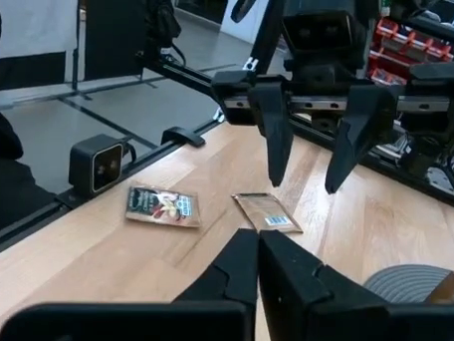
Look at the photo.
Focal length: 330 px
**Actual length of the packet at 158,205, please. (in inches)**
~3.0 in

